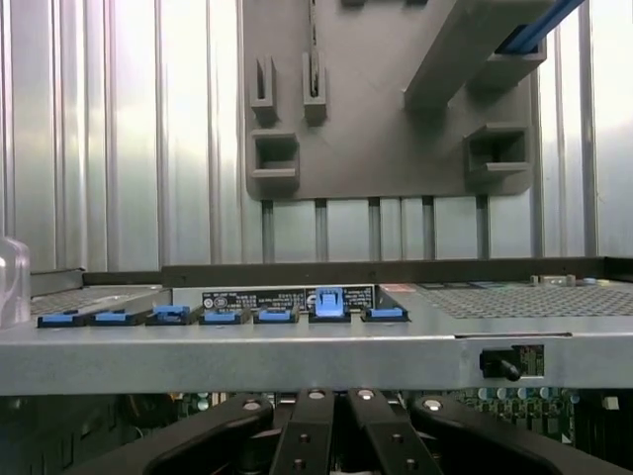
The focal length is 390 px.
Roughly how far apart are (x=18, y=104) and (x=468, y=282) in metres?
0.358

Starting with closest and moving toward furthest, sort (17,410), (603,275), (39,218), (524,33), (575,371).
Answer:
(575,371), (17,410), (524,33), (603,275), (39,218)

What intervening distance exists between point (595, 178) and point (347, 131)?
0.188 meters

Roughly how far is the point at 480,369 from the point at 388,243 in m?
0.175

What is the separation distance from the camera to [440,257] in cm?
28.8

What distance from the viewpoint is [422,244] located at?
289 mm

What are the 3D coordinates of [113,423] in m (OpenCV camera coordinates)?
(-0.109, 0.098, 0.208)

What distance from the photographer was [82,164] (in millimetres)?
294

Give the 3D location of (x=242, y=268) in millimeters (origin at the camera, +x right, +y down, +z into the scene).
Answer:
(-52, 19, 277)

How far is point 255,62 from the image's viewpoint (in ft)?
0.874

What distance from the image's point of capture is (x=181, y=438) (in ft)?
0.277

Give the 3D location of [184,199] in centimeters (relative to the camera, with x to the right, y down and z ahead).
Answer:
(-9.9, -3.2, 29.4)

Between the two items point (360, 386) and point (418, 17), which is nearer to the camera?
point (360, 386)

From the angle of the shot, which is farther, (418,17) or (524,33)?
(418,17)

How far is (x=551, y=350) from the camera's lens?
11.9 cm

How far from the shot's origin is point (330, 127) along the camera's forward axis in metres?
0.288

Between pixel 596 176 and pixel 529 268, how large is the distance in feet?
0.298

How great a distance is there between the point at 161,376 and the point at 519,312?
13.6 cm

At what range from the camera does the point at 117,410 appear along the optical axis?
212mm

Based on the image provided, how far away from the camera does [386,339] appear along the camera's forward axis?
0.395 ft

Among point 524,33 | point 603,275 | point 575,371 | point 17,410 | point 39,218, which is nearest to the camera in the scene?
point 575,371

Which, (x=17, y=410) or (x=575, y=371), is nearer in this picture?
(x=575, y=371)

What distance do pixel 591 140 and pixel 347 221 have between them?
7.57 inches
